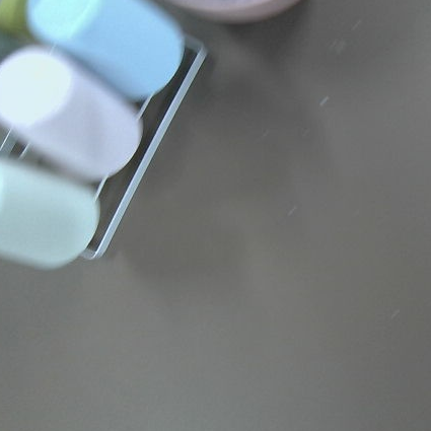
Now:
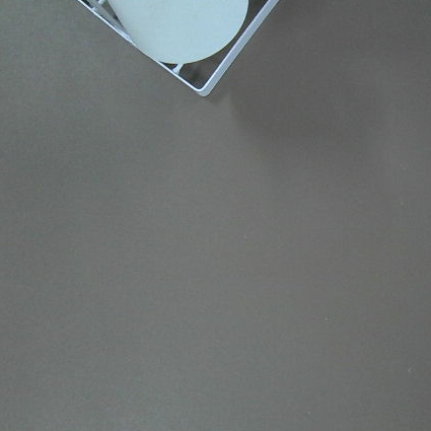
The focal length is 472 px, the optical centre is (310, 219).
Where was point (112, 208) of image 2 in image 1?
[43, 357]
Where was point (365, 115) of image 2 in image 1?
[229, 248]
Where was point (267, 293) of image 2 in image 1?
[176, 405]
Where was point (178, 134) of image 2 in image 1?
[85, 289]
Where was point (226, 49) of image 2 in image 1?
[110, 215]
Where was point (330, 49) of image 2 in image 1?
[192, 200]
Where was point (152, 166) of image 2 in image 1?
[69, 318]
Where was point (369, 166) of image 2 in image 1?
[240, 289]
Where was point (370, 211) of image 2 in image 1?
[247, 325]
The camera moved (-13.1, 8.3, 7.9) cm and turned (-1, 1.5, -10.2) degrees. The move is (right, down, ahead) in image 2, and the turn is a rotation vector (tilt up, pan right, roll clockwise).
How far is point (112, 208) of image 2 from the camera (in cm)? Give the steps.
Same point in image 1: (43, 357)
Lens distortion: small
Without the rotation = (43, 357) rotated by (1, -1.5, 10.2) degrees = (8, 299)
Parallax in x = 8 - 112 = -104 px
Pixels from centre = 8 - 310 = -302 px
Depth = (focal length * move right - pixels from centre * move ahead) / parallax = (472 * (-13.1) - (-302) * 7.9) / (-104) = (-6183.2 - (-2385.8)) / (-104) = -3797.4 / (-104) = 36.5 cm
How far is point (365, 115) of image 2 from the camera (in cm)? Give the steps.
Same point in image 1: (229, 248)
Lens distortion: small
Without the rotation = (229, 248) rotated by (1, -1.5, 10.2) degrees = (213, 224)
Parallax in x = 213 - 365 = -152 px
Pixels from centre = 213 - 310 = -97 px
Depth = (focal length * move right - pixels from centre * move ahead) / parallax = (472 * (-13.1) - (-97) * 7.9) / (-152) = (-6183.2 - (-766.3)) / (-152) = -5416.9 / (-152) = 35.6 cm
